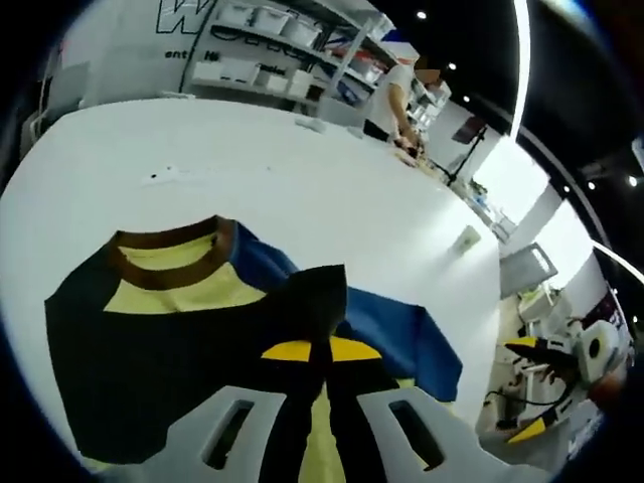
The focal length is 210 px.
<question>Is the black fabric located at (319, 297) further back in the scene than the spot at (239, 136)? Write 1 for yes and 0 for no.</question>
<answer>0</answer>
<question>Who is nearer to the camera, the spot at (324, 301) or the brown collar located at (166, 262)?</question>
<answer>The spot at (324, 301), it seems.</answer>
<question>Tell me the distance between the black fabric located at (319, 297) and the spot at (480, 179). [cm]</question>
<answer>roughly 582 cm</answer>
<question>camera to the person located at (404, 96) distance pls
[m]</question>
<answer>About 1.20 m.</answer>
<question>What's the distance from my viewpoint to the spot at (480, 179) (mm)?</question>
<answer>4169 mm from the camera.</answer>
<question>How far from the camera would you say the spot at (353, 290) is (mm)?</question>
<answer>The spot at (353, 290) sits about 266 mm away.</answer>
